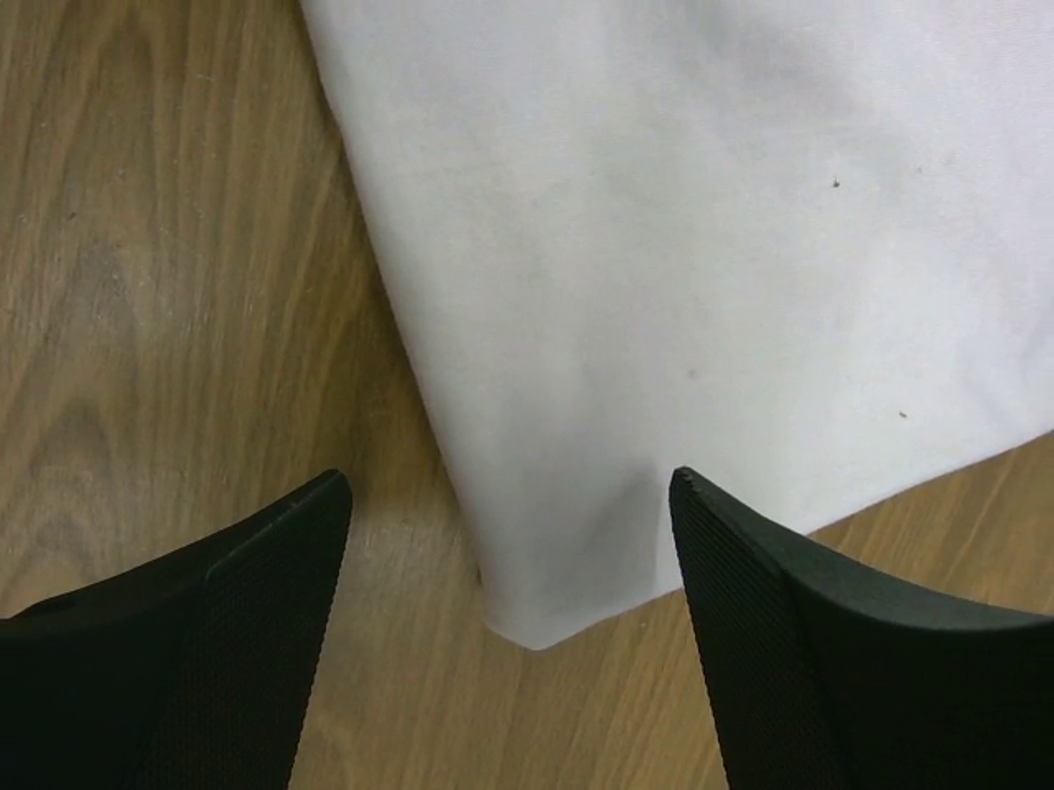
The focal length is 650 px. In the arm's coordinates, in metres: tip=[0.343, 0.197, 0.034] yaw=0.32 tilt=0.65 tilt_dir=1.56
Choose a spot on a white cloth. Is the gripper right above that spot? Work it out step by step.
White cloth: pixel (733, 239)
Where the gripper would land: (495, 465)
Gap right in the picture ≈ 0.060 m
Gap up in the picture ≈ 0.054 m
Picture right, in the arm's axes = (cos(yaw), sin(yaw)) = (cos(0.32), sin(0.32)) = (0.949, 0.315)
Picture up, in the arm's axes = (-sin(yaw), cos(yaw)) = (-0.315, 0.949)
Move = gap right × picture right + gap up × picture up = 0.060 × (0.949, 0.315) + 0.054 × (-0.315, 0.949) = (0.040, 0.070) m
Goal = tip + move = (0.343, 0.197) + (0.040, 0.070) = (0.383, 0.267) m
Length of the move = √(0.040² + 0.070²) = 0.081 m
Lined up (within 0.02 m)? 0.081 ≥ 0.02, so no
